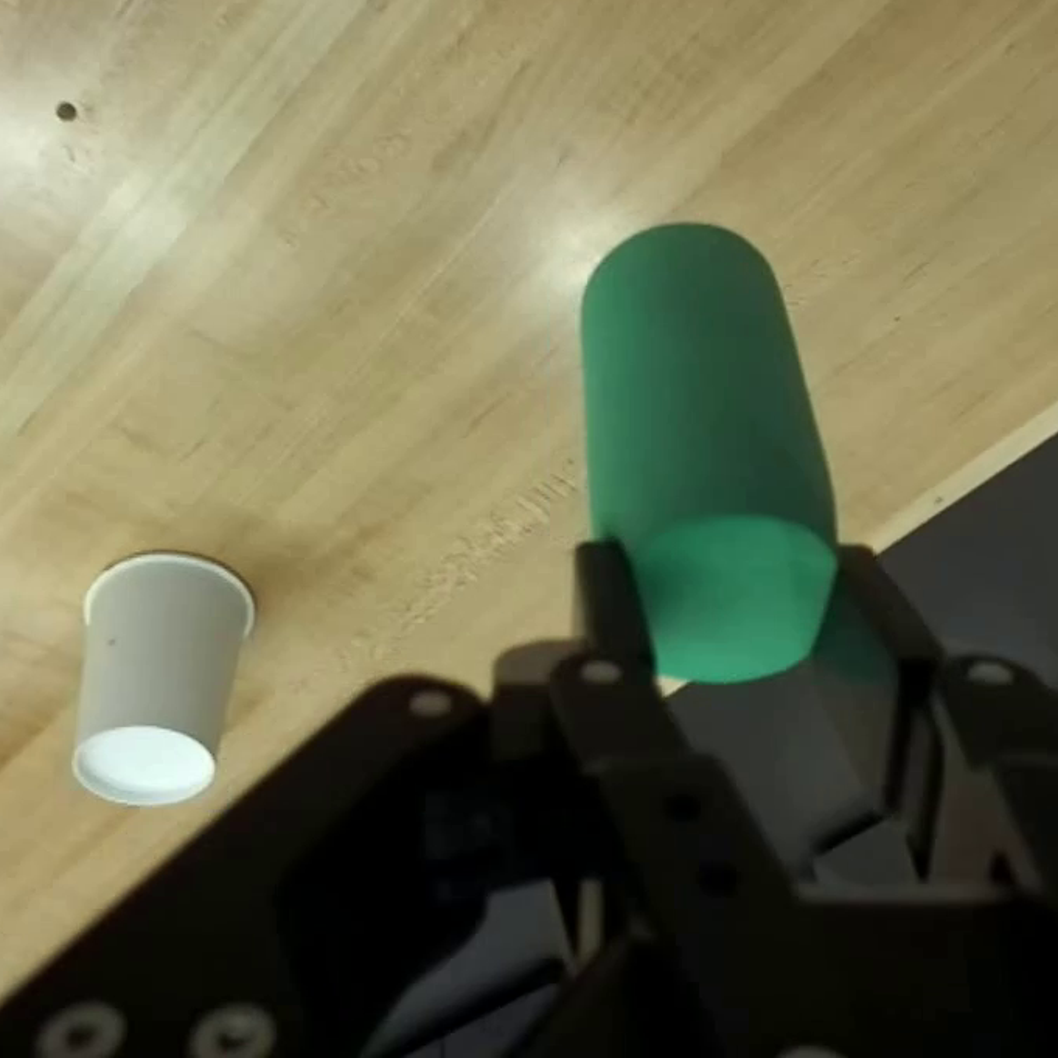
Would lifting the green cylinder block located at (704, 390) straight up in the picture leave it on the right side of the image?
yes
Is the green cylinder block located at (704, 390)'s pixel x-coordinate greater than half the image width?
yes
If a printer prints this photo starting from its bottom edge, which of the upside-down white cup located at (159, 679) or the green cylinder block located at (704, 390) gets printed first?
the upside-down white cup
